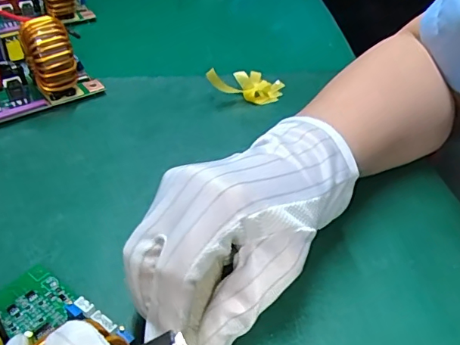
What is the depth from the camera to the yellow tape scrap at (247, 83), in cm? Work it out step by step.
Edges: (209, 69), (280, 97)
Real size across the view ≈ 7.0 cm
Size in pixels = √((280 - 209)² + (97 - 69)²) = 76 px
Focal length ≈ 460 px
Distance from the camera = focal length · real size / size in pixels = 460 · 7.0 / 76 = 42.4 cm
